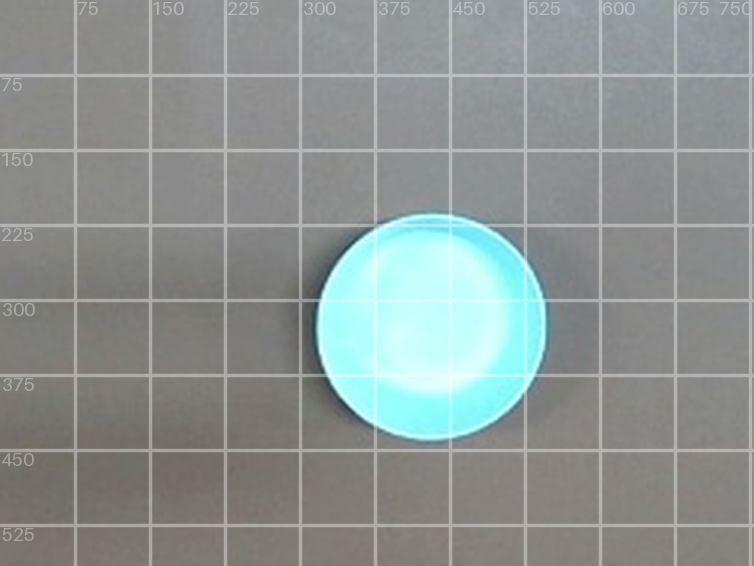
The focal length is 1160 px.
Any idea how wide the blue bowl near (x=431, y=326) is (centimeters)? 12.3 centimetres.
